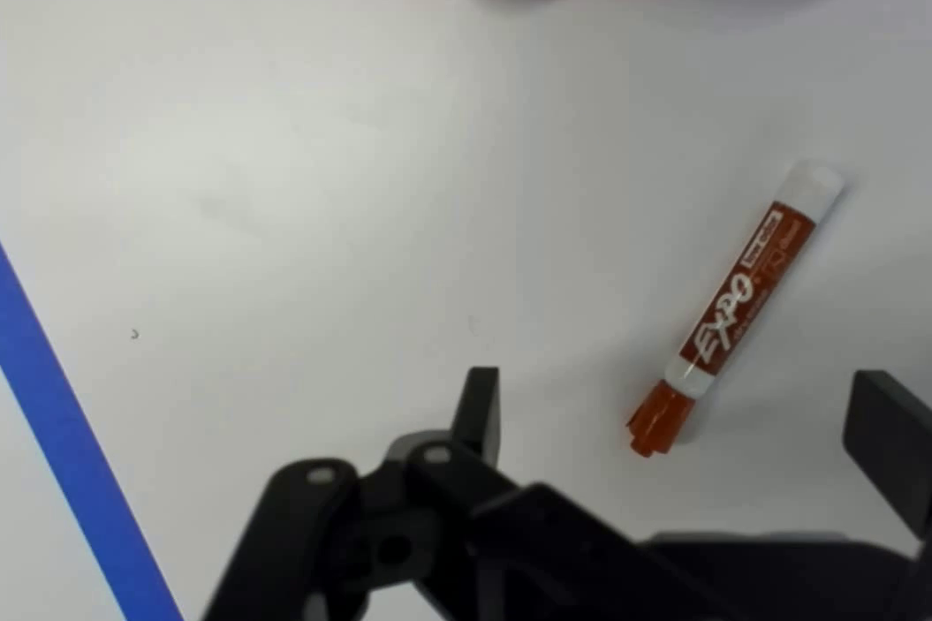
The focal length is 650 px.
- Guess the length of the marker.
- About 13 centimeters.
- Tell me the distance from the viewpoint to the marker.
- About 23 centimeters.
